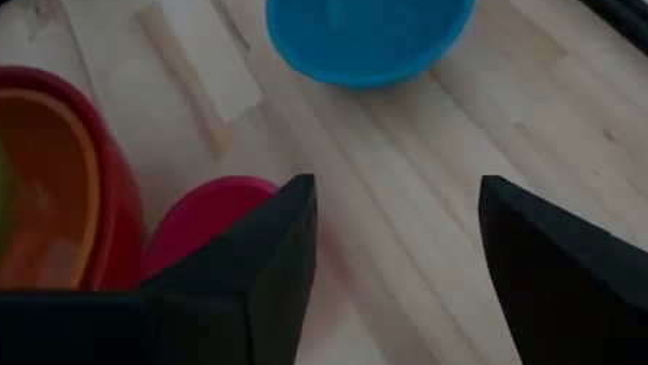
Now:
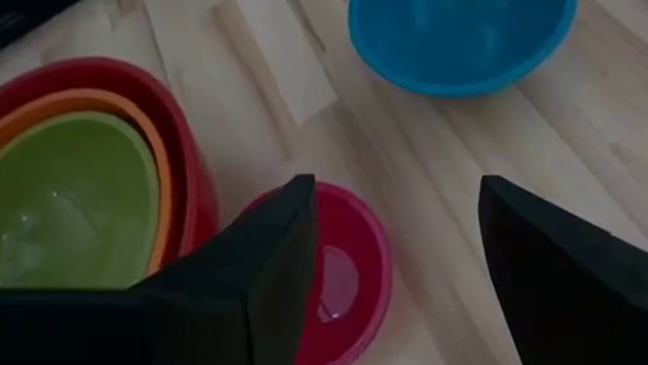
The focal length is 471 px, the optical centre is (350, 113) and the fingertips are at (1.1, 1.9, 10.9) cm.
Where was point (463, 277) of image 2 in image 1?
[386, 259]
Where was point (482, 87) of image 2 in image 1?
[395, 76]
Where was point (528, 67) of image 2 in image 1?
[434, 54]
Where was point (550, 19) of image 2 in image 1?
[452, 9]
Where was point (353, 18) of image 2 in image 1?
[270, 15]
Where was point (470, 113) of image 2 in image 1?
[386, 101]
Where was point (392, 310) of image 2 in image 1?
[318, 294]
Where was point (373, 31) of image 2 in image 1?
[291, 26]
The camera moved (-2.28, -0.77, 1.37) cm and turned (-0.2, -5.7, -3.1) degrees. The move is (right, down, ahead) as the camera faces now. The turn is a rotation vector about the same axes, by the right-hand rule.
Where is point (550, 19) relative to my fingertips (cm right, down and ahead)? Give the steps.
Same point in image 1: (452, 9)
Lens distortion: small
Without the rotation = (452, 9) rotated by (0.2, 5.7, 3.1) degrees = (508, 11)
Parallax in x = 508 - 550 = -42 px
Pixels from centre = 508 - 350 = 158 px
Depth = (focal length * move right - pixels from centre * move ahead) / parallax = (471 * (-2.28) - 158 * 1.37) / (-42) = (-1073.88 - 216.46) / (-42) = -1290.34 / (-42) = 30.7 cm
Right of the camera = (x - centre x) * depth / focal length = (550 - 350) * 30.7 / 471 = 13.0 cm
Down from the camera = (y - centre y) * depth / focal length = (19 - 113) * 30.7 / 471 = -6.1 cm
Offset = (right, down, depth) - fingertips = (13.0, -6.1, 30.7) - (1.1, 1.9, 10.9) = (11.9, -8.0, 19.8) cm
Between the fingers? no
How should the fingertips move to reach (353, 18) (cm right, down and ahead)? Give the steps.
Same point in image 1: (270, 15)
Lens distortion: small
Without the rotation = (270, 15) rotated by (0.2, 5.7, 3.1) degrees = (323, 12)
Parallax in x = 323 - 353 = -30 px
Pixels from centre = 323 - 350 = -27 px
Depth = (focal length * move right - pixels from centre * move ahead) / parallax = (471 * (-2.28) - (-27) * 1.37) / (-30) = (-1073.88 - (-36.99)) / (-30) = -1036.89 / (-30) = 34.6 cm
Right of the camera = (x - centre x) * depth / focal length = (353 - 350) * 34.6 / 471 = 0.2 cm
Down from the camera = (y - centre y) * depth / focal length = (18 - 113) * 34.6 / 471 = -7.0 cm
Offset = (right, down, depth) - fingertips = (0.2, -7.0, 34.6) - (1.1, 1.9, 10.9) = (-0.9, -8.9, 23.7) cm
Between the fingers? no
